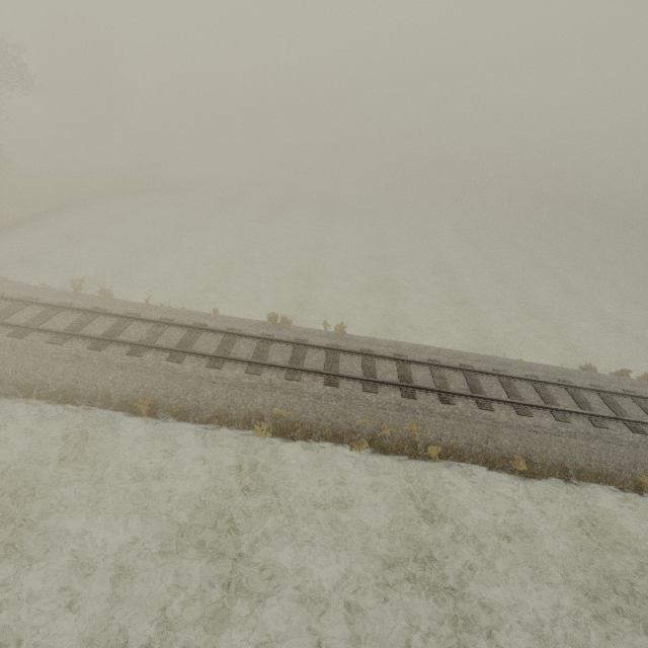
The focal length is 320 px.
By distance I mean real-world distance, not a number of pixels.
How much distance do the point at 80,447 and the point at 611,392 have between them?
19.5 meters

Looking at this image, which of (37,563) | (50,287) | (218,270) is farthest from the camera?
(218,270)

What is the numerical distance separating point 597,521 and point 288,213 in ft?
101

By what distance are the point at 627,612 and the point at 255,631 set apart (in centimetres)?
921

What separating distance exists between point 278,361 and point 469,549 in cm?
815

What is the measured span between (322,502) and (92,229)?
23.7 m

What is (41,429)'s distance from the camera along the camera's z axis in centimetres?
995

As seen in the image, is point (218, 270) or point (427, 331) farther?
point (218, 270)

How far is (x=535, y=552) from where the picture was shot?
9.06m

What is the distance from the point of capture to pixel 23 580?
707 centimetres

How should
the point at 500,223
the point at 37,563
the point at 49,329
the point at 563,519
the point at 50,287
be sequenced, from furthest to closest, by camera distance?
1. the point at 500,223
2. the point at 50,287
3. the point at 49,329
4. the point at 563,519
5. the point at 37,563

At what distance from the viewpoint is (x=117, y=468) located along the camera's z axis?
939 centimetres

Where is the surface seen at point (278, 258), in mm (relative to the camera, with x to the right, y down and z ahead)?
(-3285, -4762, 23625)

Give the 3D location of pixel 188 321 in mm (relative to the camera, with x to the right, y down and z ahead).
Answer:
(-5684, -106, 13625)

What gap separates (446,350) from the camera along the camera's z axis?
583 inches

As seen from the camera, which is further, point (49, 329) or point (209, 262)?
point (209, 262)

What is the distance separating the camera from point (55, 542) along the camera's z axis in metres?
7.73

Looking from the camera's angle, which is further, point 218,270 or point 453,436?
point 218,270

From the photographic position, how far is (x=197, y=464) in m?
9.83

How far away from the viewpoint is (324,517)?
9.04 metres
